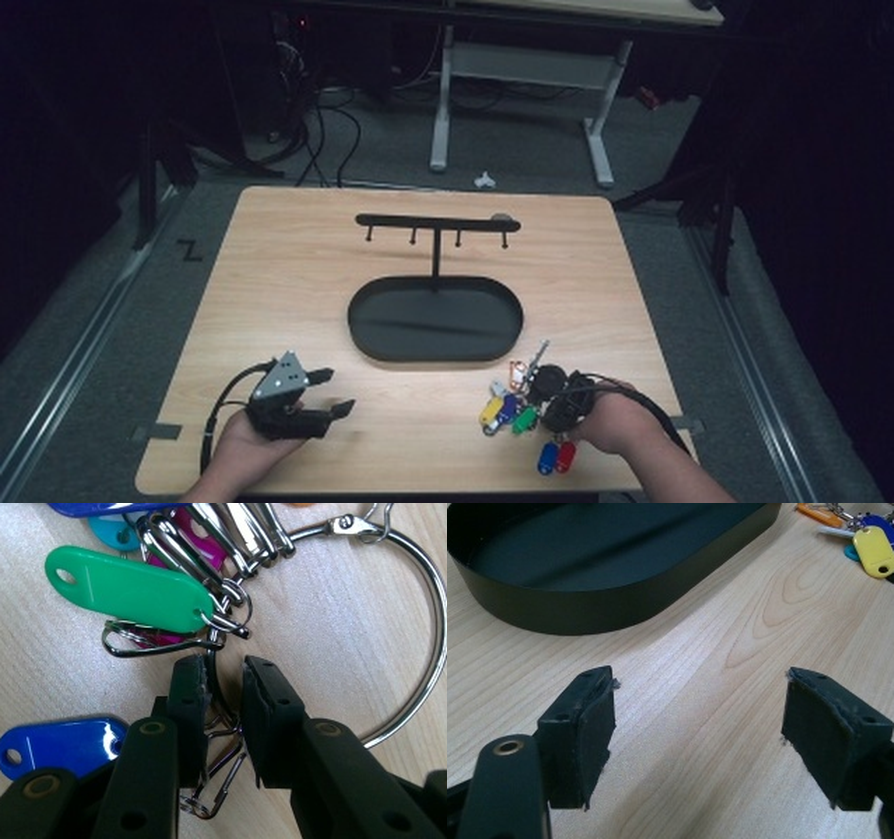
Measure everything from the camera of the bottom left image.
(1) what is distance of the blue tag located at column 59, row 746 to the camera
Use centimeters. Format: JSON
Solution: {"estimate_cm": 10.2}
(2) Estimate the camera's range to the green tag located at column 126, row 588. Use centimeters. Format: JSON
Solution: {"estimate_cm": 8.0}
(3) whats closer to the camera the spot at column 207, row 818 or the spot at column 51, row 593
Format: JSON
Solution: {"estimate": "spot at column 51, row 593"}
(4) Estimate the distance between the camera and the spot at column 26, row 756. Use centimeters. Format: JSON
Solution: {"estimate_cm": 10.2}
